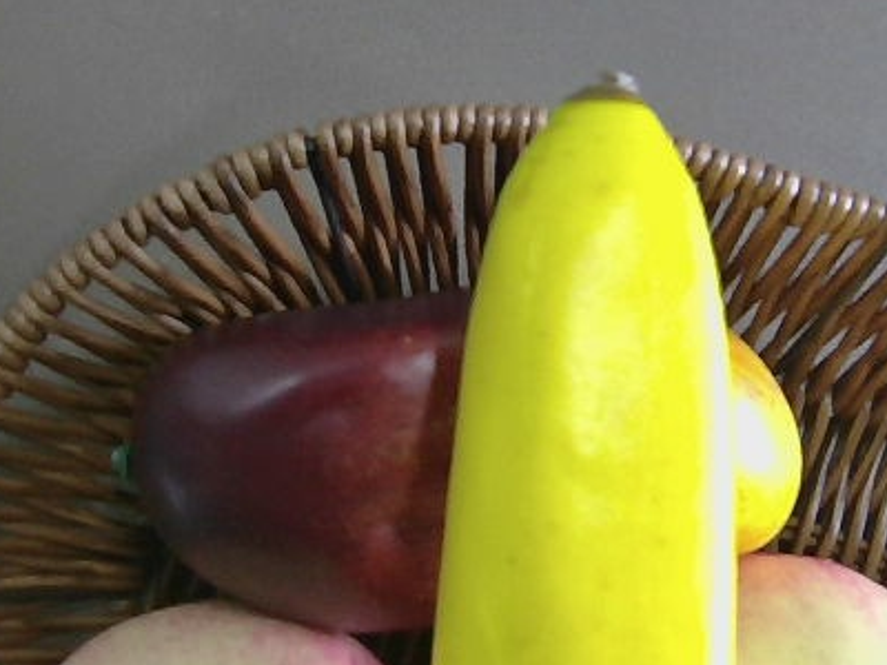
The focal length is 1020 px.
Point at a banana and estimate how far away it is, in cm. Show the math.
Location: (586, 608)
Edges: (451, 475), (733, 484)
Span in the image = sqrt((733 - 451)^2 + (484 - 475)^2) = 282 px
Actual span ≈ 3.7 cm
Depth = focal length * actual span / span in the image = 1020 * 3.7 / 282 = 13.4 cm
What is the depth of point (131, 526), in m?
0.21
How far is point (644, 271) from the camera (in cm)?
13.2
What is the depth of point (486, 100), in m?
0.23
